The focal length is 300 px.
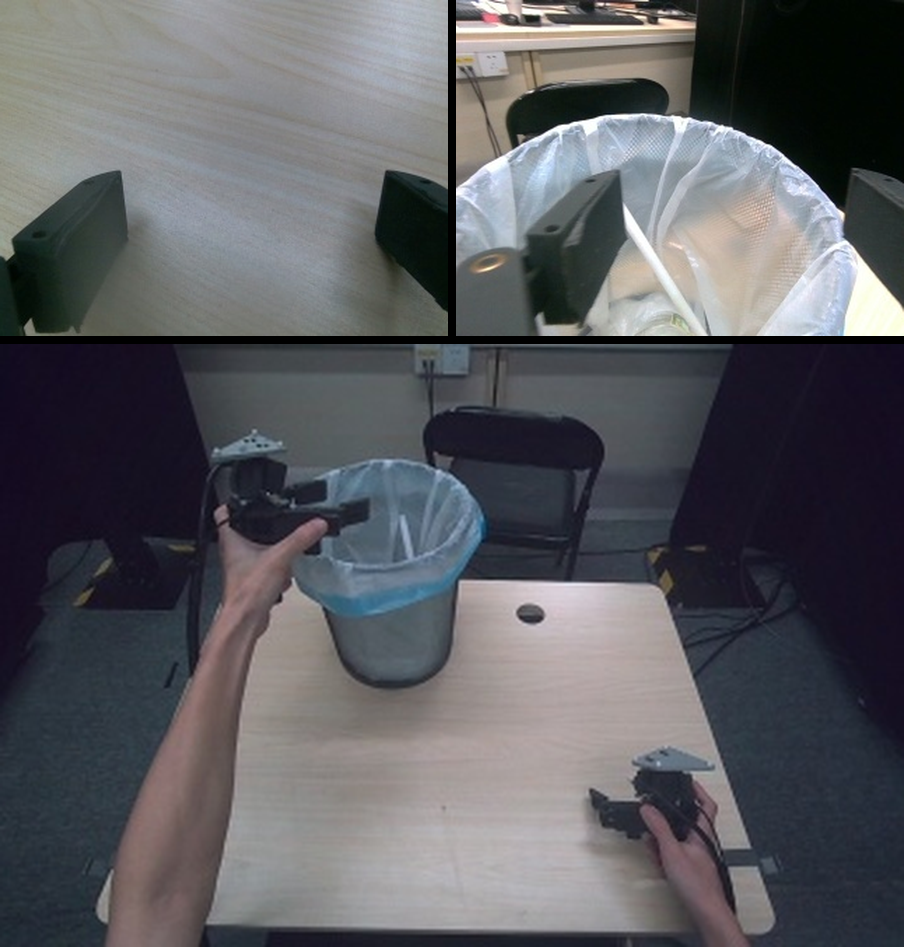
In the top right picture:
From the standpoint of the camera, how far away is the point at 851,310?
1.419ft

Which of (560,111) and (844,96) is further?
(844,96)

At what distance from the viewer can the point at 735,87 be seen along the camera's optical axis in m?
1.56

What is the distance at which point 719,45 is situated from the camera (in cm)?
139.2

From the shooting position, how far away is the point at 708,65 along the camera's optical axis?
143.6 cm

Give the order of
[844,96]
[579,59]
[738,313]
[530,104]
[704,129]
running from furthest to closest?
1. [579,59]
2. [844,96]
3. [530,104]
4. [738,313]
5. [704,129]

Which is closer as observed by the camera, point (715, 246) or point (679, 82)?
point (715, 246)

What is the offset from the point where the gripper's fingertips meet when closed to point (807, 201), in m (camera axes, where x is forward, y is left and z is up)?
(0.102, -0.074, -0.017)

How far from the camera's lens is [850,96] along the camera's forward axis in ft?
3.84

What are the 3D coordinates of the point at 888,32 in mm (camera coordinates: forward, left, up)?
(1012, -737, 480)

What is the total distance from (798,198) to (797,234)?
28 mm

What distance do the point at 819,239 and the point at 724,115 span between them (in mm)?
1453

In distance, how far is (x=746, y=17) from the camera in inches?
53.35

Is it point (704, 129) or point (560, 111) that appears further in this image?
point (560, 111)

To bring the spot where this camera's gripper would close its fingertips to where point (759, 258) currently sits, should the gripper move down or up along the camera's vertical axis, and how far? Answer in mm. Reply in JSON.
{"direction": "down", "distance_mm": 76}

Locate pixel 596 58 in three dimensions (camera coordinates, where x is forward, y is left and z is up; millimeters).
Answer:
(1463, 388, 517)

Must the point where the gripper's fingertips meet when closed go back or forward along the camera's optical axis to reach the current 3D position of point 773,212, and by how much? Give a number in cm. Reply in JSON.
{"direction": "forward", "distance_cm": 14.3}

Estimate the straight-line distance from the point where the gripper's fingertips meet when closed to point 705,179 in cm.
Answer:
18.8

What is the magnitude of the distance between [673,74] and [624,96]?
100.1 centimetres

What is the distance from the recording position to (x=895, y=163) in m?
1.12

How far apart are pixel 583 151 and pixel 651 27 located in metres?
1.51

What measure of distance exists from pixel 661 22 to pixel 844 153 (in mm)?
1216

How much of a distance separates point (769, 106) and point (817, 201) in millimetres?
1335

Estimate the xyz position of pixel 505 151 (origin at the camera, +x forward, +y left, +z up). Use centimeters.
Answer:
(142.9, 77.9, 7.2)

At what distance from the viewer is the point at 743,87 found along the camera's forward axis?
152.8 centimetres

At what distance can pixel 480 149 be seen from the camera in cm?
136.4

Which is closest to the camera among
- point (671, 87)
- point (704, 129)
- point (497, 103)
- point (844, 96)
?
point (704, 129)
